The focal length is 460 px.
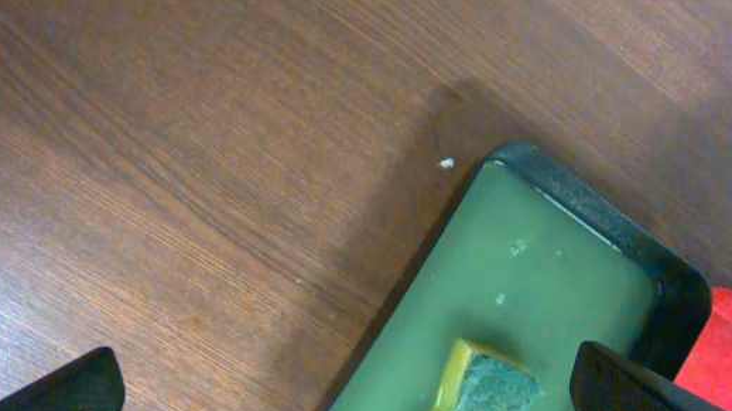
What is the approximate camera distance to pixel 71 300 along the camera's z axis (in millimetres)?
268

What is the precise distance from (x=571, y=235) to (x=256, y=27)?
26.0cm

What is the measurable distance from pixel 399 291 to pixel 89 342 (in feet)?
0.639

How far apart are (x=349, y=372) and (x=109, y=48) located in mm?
255

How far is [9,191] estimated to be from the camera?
10.37 inches

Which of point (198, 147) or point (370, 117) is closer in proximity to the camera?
point (198, 147)

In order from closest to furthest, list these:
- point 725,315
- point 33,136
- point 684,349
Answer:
1. point 33,136
2. point 684,349
3. point 725,315

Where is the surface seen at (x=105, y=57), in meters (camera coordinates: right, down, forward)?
(-0.161, -0.092, 0.277)

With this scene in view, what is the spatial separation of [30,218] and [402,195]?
230mm

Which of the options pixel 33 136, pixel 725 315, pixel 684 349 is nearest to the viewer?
pixel 33 136

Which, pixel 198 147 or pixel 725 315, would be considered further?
pixel 725 315

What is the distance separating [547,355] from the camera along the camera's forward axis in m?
0.326

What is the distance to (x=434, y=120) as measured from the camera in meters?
0.318

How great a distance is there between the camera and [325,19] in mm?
306

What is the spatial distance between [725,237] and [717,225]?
12 millimetres

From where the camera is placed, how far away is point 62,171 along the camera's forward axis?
270mm

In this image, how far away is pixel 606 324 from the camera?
1.100 feet

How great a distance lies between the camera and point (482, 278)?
1.044 ft

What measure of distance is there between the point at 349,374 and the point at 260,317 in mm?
70

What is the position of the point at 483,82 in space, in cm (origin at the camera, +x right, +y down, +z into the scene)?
(8.3, -8.7, 32.6)

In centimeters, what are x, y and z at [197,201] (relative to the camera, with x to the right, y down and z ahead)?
(-10.6, -0.3, 28.5)

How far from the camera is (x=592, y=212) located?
315 millimetres

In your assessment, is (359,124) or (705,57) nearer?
(359,124)
